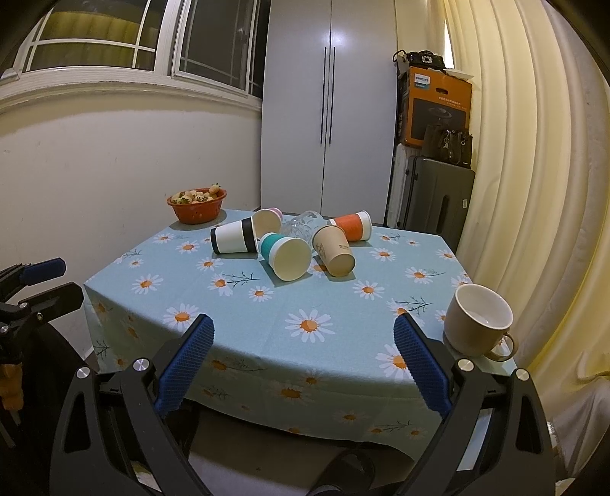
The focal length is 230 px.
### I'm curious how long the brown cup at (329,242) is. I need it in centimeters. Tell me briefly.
Approximately 10.2 cm.

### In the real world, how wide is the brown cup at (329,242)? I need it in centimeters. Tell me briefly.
Best guess: 5.5 cm.

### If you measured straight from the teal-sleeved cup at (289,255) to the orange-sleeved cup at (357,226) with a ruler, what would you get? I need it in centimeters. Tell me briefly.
About 20.8 cm.

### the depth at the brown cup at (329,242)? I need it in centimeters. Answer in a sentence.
I'd estimate 42.3 cm.

